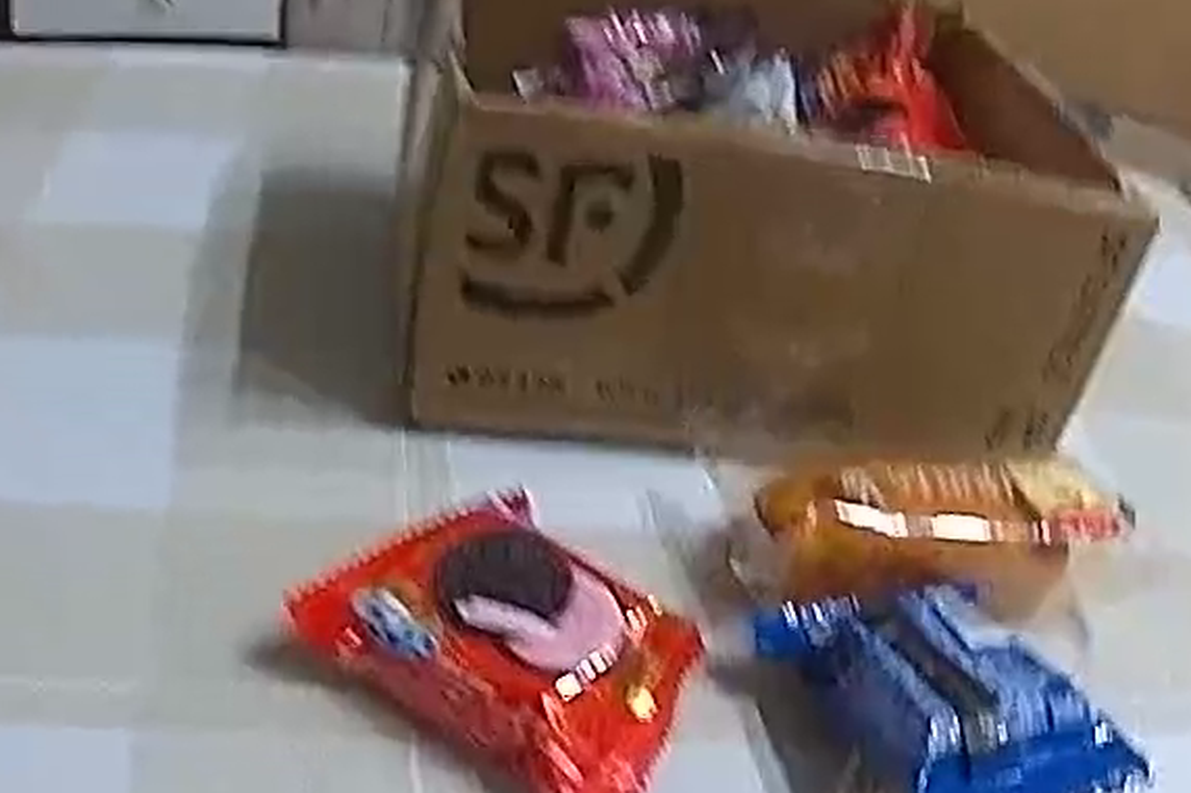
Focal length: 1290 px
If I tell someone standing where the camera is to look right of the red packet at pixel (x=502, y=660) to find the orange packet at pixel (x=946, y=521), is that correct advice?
yes
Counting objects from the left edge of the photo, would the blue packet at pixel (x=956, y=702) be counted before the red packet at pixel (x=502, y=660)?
no
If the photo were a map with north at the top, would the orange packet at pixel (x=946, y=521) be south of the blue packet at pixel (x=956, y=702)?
no
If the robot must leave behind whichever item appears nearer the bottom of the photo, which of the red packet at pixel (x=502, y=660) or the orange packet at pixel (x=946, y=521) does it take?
the orange packet
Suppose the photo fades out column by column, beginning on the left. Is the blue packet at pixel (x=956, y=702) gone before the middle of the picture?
no
